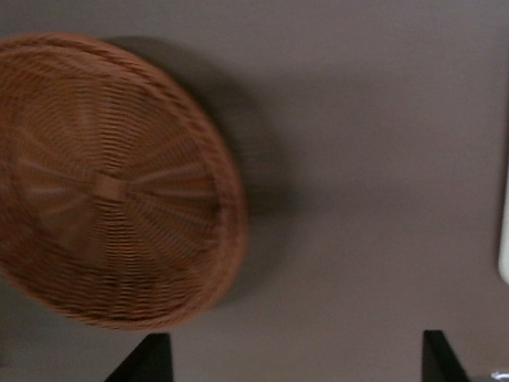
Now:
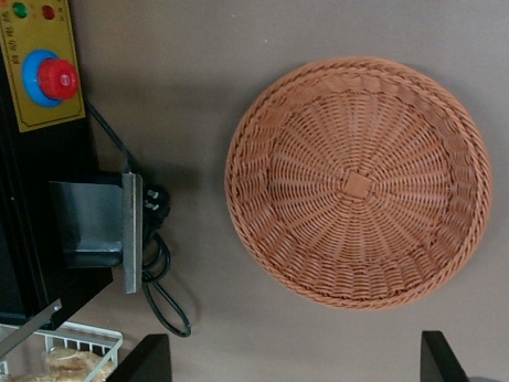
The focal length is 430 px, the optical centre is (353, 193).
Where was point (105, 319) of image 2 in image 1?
out of view
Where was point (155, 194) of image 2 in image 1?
out of view
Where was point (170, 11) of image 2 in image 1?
out of view
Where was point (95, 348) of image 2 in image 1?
out of view
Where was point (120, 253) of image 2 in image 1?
out of view
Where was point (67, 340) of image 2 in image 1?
out of view
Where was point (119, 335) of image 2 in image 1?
out of view
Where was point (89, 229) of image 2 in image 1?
out of view
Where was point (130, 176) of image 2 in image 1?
out of view
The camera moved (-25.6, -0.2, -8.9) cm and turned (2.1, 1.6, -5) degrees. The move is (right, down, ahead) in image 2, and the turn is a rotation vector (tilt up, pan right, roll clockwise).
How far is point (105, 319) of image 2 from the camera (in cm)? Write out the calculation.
In image 1: out of view, so can't triangulate
Depth by eye ≈ 63.4 cm
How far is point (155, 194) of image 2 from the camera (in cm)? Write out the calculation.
In image 1: out of view, so can't triangulate
Depth by eye ≈ 52.5 cm
